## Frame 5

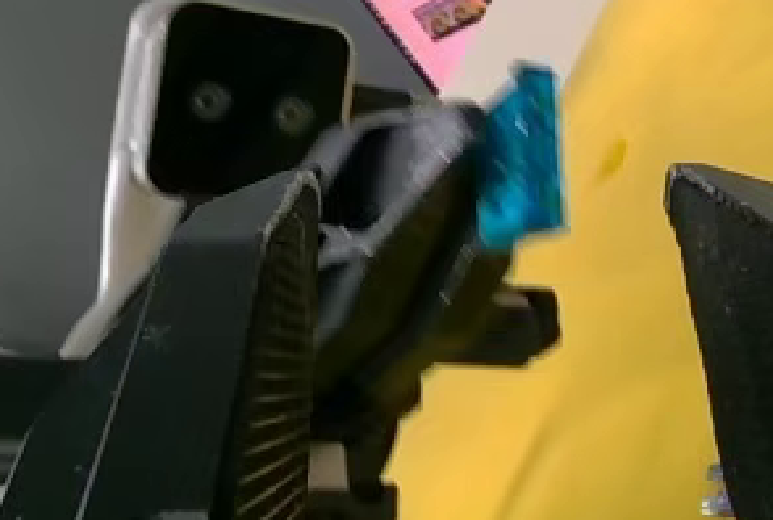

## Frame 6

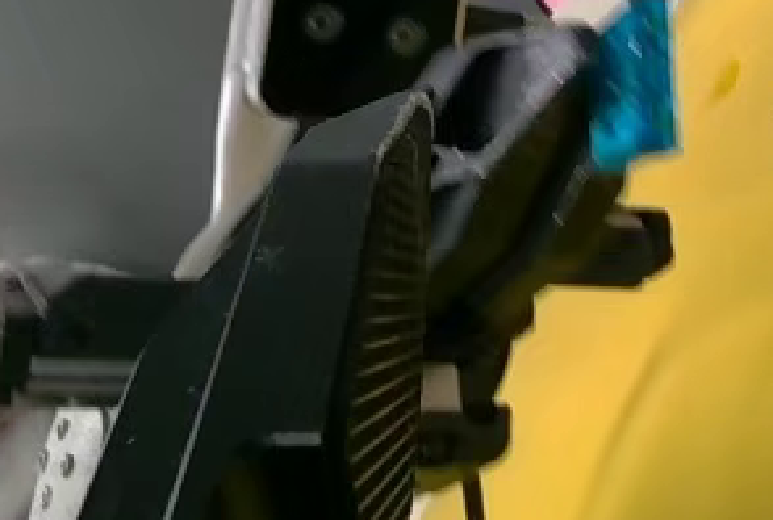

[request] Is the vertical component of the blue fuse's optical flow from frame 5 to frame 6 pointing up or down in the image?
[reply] up
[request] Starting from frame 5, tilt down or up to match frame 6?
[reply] down
